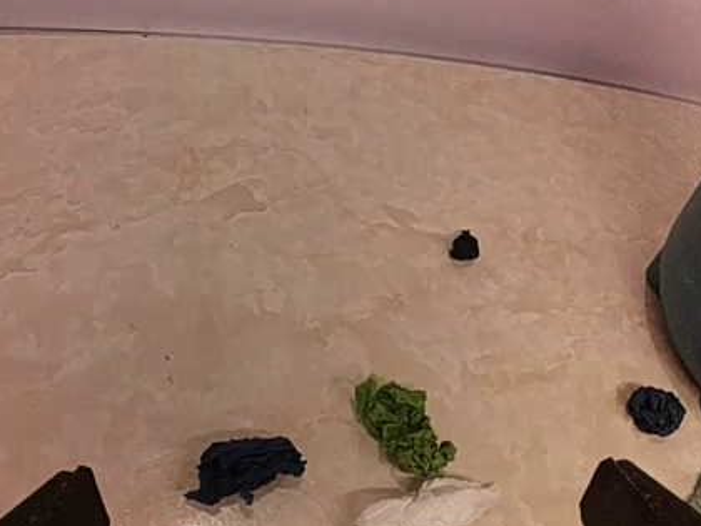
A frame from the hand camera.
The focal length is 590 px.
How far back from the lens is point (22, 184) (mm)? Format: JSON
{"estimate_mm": 347}
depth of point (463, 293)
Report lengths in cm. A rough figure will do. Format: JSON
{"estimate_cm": 37}
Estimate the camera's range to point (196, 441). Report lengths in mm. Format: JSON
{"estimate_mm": 279}
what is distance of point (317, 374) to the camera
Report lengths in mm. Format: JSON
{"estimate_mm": 317}
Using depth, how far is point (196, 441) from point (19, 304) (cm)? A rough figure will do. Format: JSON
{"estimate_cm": 13}
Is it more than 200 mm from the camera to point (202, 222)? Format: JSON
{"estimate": true}
